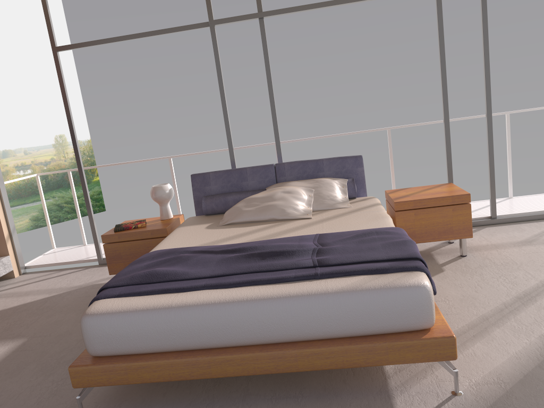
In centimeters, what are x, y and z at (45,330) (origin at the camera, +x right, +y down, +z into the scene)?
(-180, 101, 376)

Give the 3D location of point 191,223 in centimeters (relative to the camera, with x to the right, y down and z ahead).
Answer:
(-73, 18, 427)

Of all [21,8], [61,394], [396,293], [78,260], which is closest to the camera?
[396,293]

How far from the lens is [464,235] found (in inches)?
158

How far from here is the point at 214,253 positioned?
3081mm

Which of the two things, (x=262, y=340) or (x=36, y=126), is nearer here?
(x=262, y=340)

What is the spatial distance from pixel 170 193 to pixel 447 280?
2601mm

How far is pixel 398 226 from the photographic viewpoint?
4.04 m

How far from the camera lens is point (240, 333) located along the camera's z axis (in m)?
2.36

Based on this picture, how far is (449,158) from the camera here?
4.78 metres

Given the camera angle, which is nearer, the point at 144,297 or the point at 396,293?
the point at 396,293

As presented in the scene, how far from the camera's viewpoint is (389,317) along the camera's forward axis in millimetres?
2279

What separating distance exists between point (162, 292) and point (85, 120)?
22.5 metres

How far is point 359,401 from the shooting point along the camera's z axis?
233cm

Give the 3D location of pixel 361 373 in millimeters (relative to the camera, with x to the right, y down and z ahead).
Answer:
(489, 925, 2575)

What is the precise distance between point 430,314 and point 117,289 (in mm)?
1719

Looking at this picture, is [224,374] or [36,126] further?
[36,126]

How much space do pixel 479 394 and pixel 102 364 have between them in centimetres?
188

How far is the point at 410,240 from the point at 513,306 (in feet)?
3.07

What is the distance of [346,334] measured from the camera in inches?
91.5

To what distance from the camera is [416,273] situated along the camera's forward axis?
2382mm

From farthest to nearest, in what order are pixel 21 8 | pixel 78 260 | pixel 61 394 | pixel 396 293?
pixel 21 8
pixel 78 260
pixel 61 394
pixel 396 293

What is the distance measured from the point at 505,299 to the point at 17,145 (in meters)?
22.0
